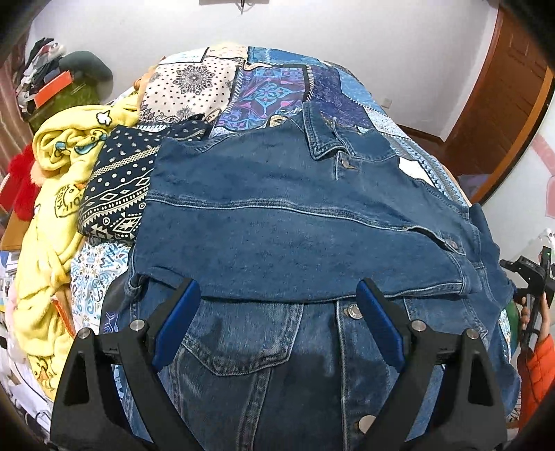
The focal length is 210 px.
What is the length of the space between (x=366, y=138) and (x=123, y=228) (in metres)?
0.408

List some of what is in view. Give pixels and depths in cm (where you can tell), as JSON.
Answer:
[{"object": "yellow blanket", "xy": [58, 194]}, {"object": "bed", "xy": [277, 86], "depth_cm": 45.4}, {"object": "denim jacket", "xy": [295, 235], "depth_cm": 21.4}, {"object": "dark patterned cloth", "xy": [118, 187], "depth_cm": 24.9}]

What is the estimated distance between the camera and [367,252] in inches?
8.28

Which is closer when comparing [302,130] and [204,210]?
[204,210]

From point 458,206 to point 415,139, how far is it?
5.972 ft

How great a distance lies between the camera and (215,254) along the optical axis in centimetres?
20.1

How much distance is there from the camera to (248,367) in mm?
137

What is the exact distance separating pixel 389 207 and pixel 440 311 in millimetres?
155

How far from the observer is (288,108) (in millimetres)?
411

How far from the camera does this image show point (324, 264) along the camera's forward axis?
0.646 ft

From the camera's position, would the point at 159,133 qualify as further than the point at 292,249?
Yes

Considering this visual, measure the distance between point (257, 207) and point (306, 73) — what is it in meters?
0.466

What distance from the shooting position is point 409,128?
1625 mm

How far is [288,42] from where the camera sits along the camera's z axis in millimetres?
1009

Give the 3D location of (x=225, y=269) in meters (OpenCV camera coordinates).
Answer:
(-0.049, 0.042, 0.191)

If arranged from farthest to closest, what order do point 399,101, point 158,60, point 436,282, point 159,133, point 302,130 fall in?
point 399,101 > point 158,60 > point 159,133 > point 302,130 > point 436,282

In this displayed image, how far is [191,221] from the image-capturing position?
225mm

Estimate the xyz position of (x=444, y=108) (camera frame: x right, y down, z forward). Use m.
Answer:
(1.630, -1.138, 1.375)
